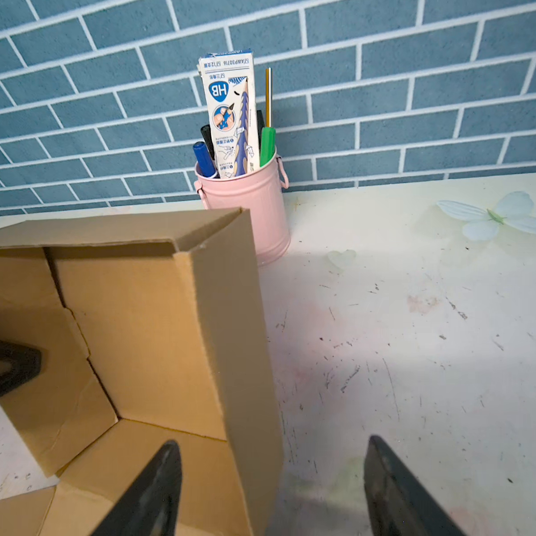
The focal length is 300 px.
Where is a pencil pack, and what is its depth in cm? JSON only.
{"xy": [226, 69], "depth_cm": 28.3}
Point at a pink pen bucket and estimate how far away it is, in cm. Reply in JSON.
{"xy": [253, 190], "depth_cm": 32.4}
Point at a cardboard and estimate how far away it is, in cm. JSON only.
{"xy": [131, 295], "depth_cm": 18.7}
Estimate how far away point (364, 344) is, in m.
0.288
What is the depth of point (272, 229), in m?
0.365
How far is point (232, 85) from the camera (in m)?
0.292
